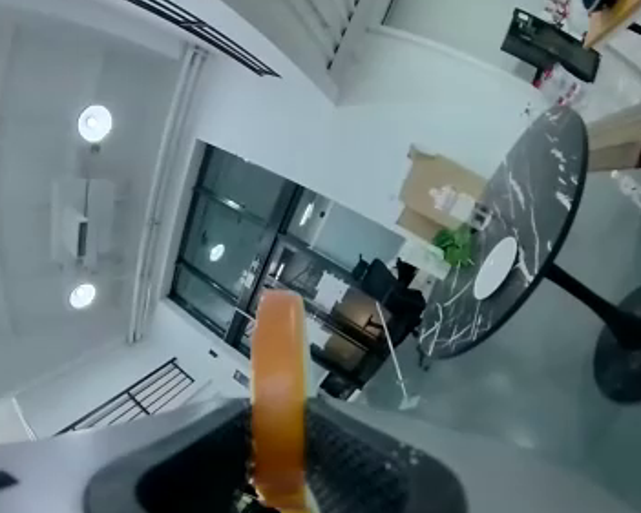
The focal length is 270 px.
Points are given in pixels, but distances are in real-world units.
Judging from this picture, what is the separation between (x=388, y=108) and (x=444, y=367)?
3.02 meters

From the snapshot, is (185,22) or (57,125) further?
(57,125)

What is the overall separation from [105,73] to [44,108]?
1.06 metres

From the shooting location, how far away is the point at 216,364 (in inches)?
202.85

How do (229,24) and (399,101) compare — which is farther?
(399,101)

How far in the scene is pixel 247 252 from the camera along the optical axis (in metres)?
4.84

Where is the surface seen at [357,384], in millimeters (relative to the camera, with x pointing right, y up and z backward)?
(668, -2183, -4521)

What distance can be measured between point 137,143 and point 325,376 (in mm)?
5540

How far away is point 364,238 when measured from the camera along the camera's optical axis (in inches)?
160.31

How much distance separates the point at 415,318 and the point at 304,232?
232.9 centimetres

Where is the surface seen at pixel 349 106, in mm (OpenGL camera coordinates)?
(425, 1972, -3451)

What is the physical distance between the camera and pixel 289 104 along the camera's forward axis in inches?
145.07

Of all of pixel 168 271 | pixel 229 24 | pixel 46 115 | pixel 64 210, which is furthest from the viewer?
pixel 168 271

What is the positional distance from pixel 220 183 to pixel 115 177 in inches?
77.33

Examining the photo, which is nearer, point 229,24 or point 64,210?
point 229,24

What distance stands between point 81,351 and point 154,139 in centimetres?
497.6

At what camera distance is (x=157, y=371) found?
5071mm

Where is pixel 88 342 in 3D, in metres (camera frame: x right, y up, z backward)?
(-5.249, -1.980, -4.820)

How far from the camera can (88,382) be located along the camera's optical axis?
413.1 centimetres

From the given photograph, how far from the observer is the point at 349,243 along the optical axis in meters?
4.17

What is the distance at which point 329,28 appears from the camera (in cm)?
283.8

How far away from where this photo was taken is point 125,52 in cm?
301.5

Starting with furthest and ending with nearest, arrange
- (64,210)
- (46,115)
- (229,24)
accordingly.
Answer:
1. (64,210)
2. (46,115)
3. (229,24)
